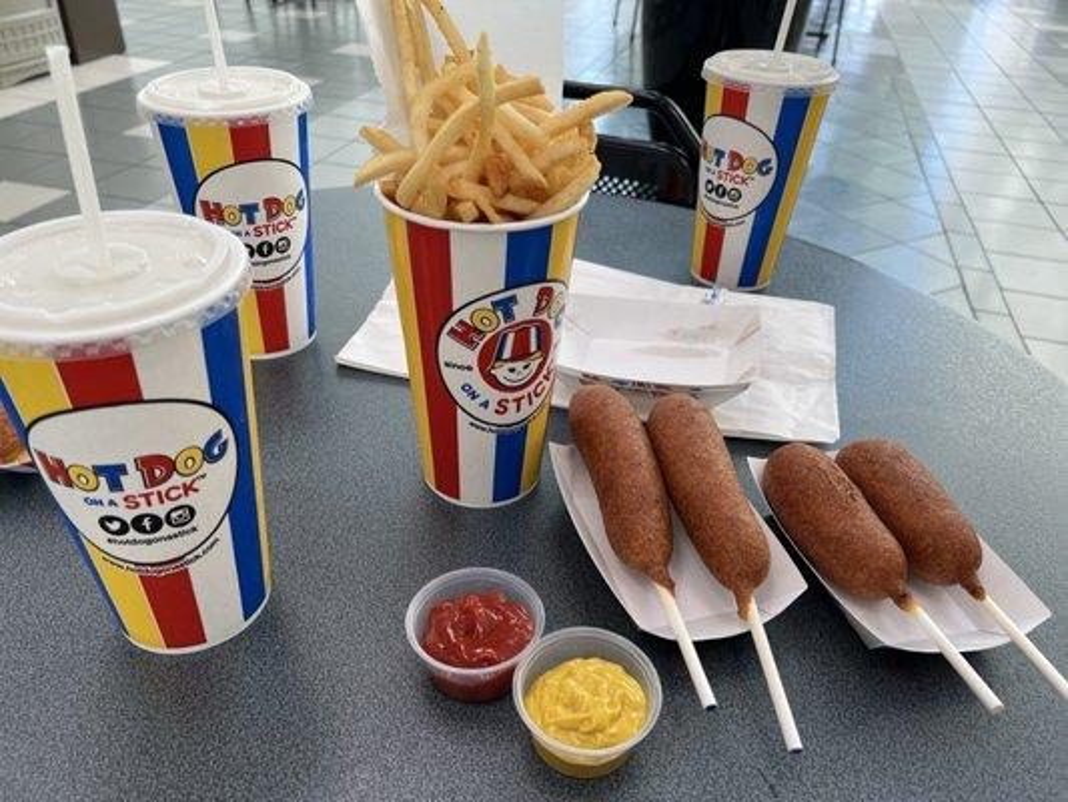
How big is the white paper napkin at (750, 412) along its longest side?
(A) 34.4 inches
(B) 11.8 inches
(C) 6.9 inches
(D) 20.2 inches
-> B
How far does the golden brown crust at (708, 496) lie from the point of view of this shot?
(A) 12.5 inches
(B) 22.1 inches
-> B
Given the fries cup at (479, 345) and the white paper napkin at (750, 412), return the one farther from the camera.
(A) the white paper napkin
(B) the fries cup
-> A
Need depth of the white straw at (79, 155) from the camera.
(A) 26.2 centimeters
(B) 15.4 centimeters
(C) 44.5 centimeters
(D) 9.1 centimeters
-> C
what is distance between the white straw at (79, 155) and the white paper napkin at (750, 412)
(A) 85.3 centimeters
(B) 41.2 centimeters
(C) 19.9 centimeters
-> B
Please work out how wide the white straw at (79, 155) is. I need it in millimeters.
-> 8 millimeters
